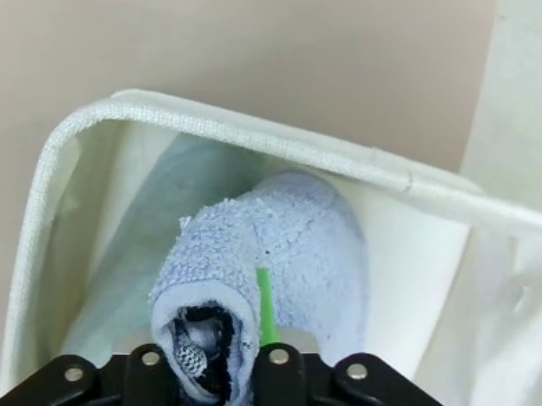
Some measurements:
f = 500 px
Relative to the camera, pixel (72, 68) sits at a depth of 29 cm.
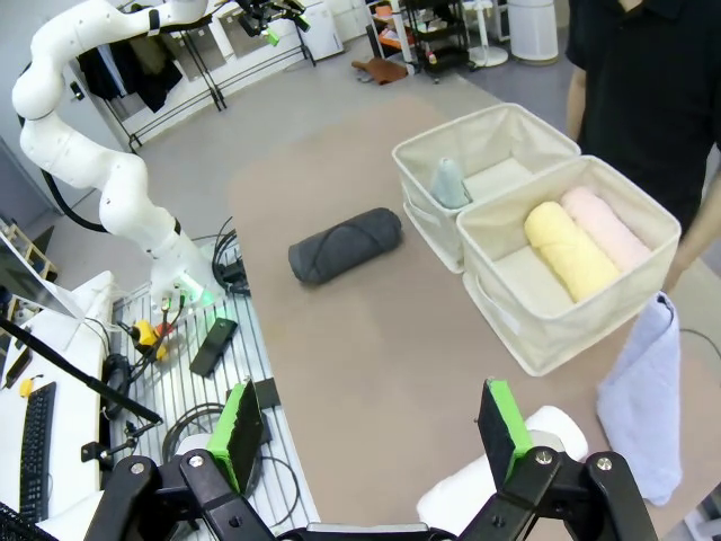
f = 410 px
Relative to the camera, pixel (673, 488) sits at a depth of 35 cm.
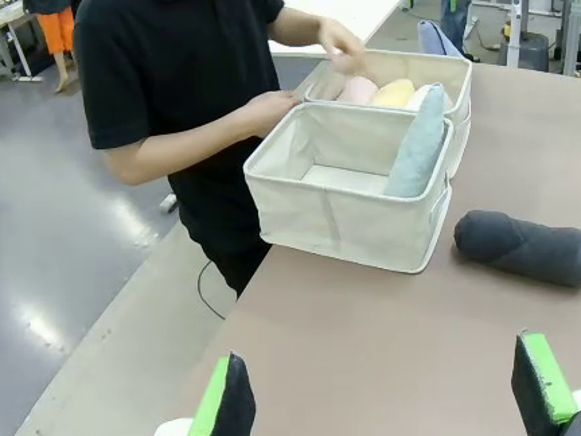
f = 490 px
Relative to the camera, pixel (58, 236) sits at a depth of 235 cm.
